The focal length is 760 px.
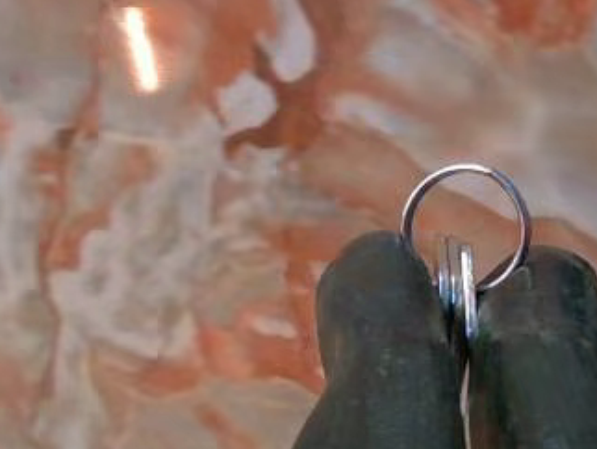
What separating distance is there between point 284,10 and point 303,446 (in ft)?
0.78

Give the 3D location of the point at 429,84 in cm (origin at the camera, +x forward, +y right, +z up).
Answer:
(27.2, 4.8, 5.1)

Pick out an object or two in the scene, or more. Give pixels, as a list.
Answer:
- silver key ring (466,218)

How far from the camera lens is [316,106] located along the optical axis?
0.29m

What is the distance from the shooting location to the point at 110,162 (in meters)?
0.35

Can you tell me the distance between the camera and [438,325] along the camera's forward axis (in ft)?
0.27

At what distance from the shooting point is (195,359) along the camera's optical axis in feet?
1.27

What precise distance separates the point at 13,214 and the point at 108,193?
0.06 metres

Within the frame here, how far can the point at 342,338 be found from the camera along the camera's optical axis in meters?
0.08

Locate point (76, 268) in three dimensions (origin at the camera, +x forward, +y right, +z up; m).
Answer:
(0.391, -0.110, -0.023)

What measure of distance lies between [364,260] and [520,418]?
37 mm

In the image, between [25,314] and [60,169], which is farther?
[25,314]

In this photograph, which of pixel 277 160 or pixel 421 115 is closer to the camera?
pixel 421 115

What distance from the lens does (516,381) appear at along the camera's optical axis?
6.8 centimetres

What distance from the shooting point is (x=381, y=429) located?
0.06 metres

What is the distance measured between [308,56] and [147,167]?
98 millimetres

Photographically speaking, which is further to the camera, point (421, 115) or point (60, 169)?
point (60, 169)

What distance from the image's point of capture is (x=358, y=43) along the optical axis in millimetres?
276
